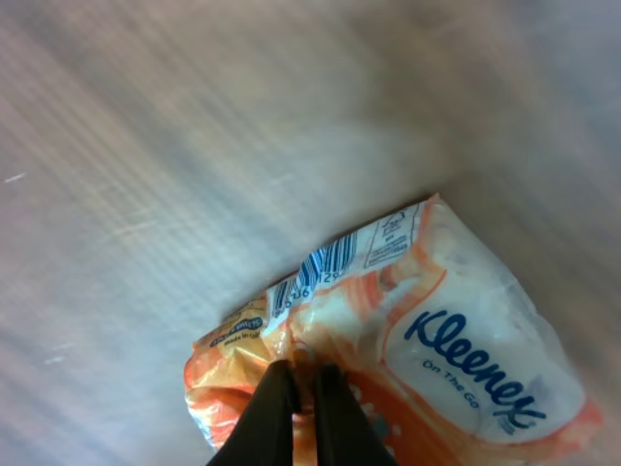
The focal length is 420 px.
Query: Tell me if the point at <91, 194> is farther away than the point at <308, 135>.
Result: yes
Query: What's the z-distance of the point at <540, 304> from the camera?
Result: around 9.2 centimeters
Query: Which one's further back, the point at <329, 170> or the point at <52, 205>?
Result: the point at <52, 205>
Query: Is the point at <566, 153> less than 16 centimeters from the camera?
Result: yes
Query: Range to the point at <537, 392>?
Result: around 8.4 centimeters
